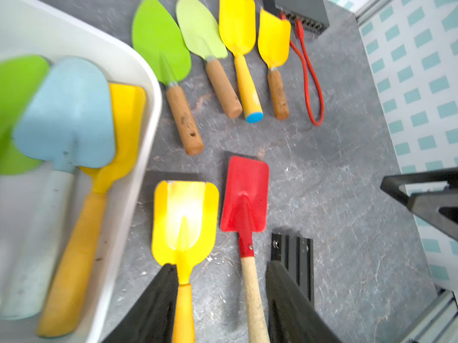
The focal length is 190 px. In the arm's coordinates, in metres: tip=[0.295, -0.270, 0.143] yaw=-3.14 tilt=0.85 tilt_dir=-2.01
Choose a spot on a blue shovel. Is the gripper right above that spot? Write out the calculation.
Blue shovel: pixel (69, 112)
Where the gripper would land: (169, 249)
Error right in the image: about -0.101 m
Error up in the image: about 0.115 m
Image right, in the arm's axes = (cos(yaw), sin(yaw)) = (cos(-3.14), sin(-3.14)) = (-1.000, -0.002)
Image up, in the arm's axes = (-sin(yaw), cos(yaw)) = (0.002, -1.000)
Move = error right * image right + error up * image up = -0.101 * (-1.000, -0.002) + 0.115 * (0.002, -1.000) = (0.101, -0.115) m
Target = tip + move = (0.295, -0.270) + (0.101, -0.115) = (0.396, -0.385) m
Distance to move = sqrt(0.101^2 + (-0.115)^2) = 0.153 m
Lined up (within 0.02 m)? 0.153 >= 0.02, so no
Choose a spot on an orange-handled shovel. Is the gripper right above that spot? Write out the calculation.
Orange-handled shovel: pixel (126, 119)
Where the gripper would land: (169, 249)
Error right in the image: about -0.054 m
Error up in the image: about 0.118 m
Image right, in the arm's axes = (cos(yaw), sin(yaw)) = (cos(-3.14), sin(-3.14)) = (-1.000, -0.002)
Image up, in the arm's axes = (-sin(yaw), cos(yaw)) = (0.002, -1.000)
Move = error right * image right + error up * image up = -0.054 * (-1.000, -0.002) + 0.118 * (0.002, -1.000) = (0.054, -0.118) m
Target = tip + move = (0.295, -0.270) + (0.054, -0.118) = (0.349, -0.388) m
Distance to move = sqrt(0.054^2 + (-0.118)^2) = 0.130 m
Lined up (within 0.02 m)? 0.130 >= 0.02, so no
